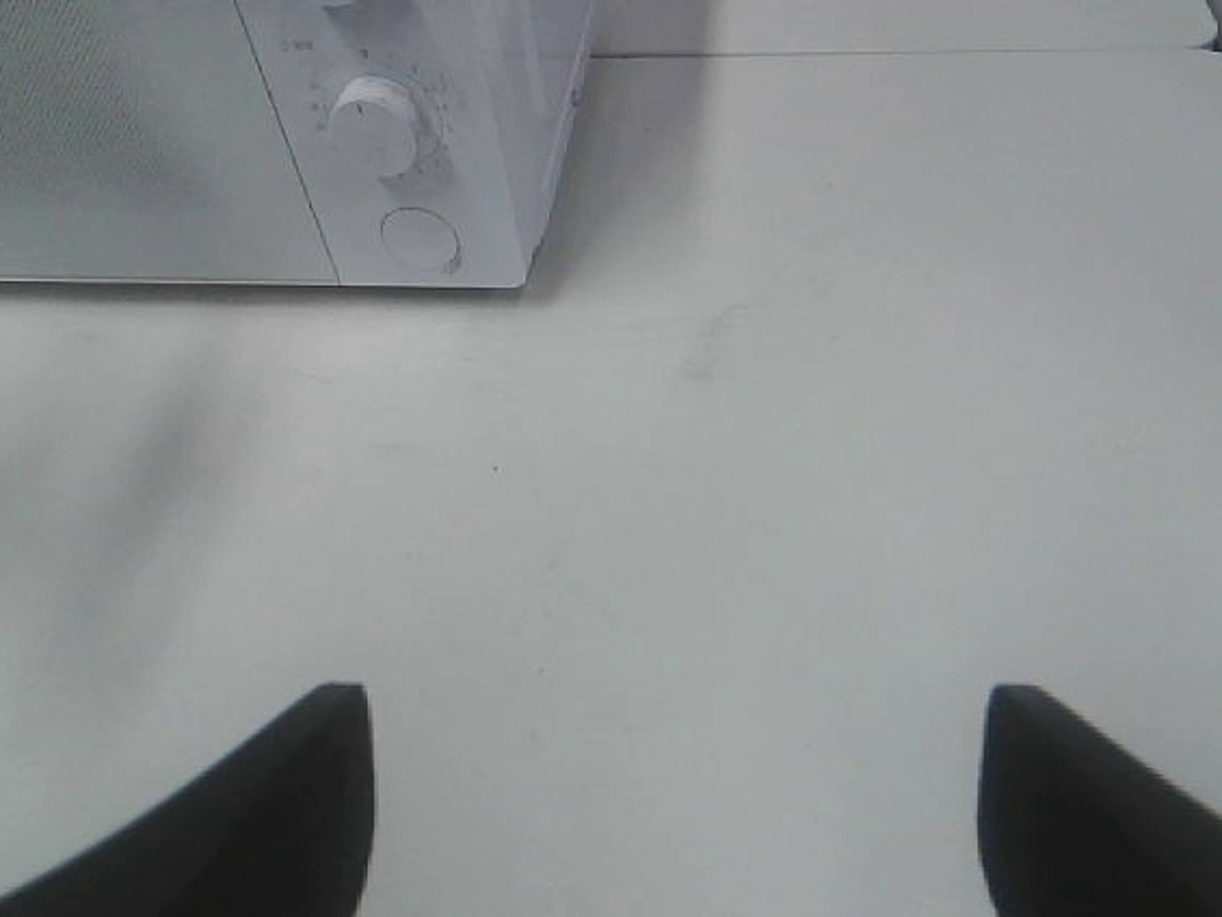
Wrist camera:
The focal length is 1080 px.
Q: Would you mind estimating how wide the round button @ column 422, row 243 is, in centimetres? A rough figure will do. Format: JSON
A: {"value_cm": 4}
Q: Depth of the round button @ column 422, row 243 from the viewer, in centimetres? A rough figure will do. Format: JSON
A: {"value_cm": 51}
